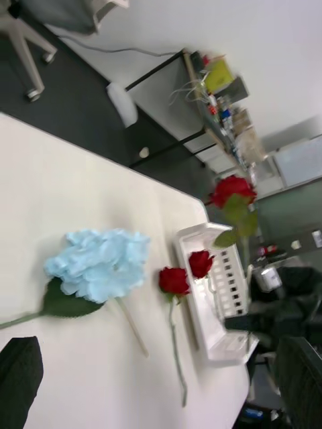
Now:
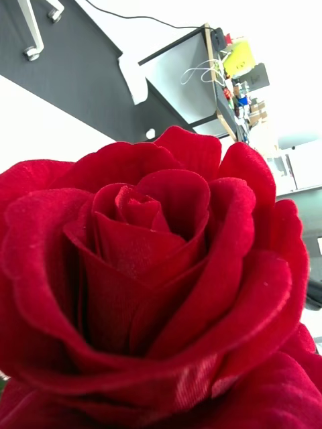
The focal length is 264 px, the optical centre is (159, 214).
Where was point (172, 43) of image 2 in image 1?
[155, 69]
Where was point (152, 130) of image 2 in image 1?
[145, 149]
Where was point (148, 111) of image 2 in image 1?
[139, 132]
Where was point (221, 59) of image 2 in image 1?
[201, 78]
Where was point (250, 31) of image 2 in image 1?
[225, 52]
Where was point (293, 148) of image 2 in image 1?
[277, 150]
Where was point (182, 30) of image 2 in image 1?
[162, 57]
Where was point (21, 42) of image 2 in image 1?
[22, 86]
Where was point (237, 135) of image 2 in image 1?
[225, 145]
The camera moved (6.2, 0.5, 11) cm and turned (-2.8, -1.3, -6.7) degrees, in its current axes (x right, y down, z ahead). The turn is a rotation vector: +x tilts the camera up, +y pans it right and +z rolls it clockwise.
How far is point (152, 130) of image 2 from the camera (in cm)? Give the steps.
Match in image 1: (145, 149)
Lens distortion: small
Corrected for the turn = (145, 149) rotated by (2.8, 1.3, 6.7) degrees = (159, 134)
Shift in x = 159 − 152 = 7 px, too small to triangulate
Depth by eye ≈ 236.9 cm
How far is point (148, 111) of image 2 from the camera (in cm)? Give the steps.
Match in image 1: (139, 132)
Lens distortion: small
Corrected for the turn = (139, 132) rotated by (2.8, 1.3, 6.7) degrees = (155, 116)
Shift in x = 155 − 148 = 7 px, too small to triangulate
Depth by eye ≈ 239.3 cm
